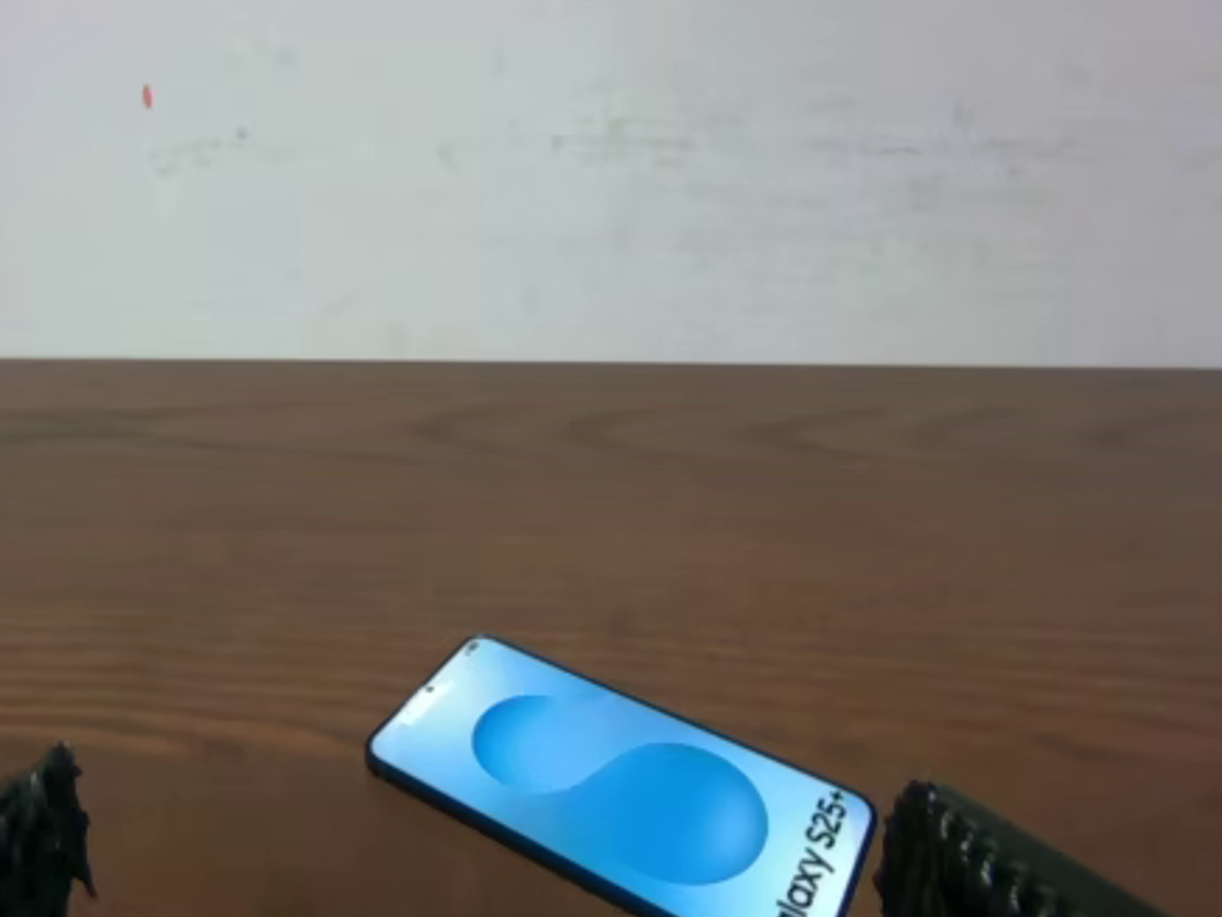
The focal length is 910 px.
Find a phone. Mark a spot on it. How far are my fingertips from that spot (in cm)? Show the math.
Where the fingertips would meet: pixel (477, 827), depth ≈ 9.5 cm
Phone: pixel (693, 828), depth ≈ 28.5 cm
Forward = object depth - fingertip depth = 28.5 - 9.5 = 19.0 cm
Right of the fingertips ≈ 6.6 cm
Down from the fingertips ≈ 6.8 cm
Straight-line distance = sqrt(forward^2 + right^2 + down^2) = sqrt(19.0^2 + 6.6^2 + 6.8^2) = 21.2 cm
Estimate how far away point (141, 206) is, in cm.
56.3
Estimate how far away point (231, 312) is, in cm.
59.8
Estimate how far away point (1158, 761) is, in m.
0.317
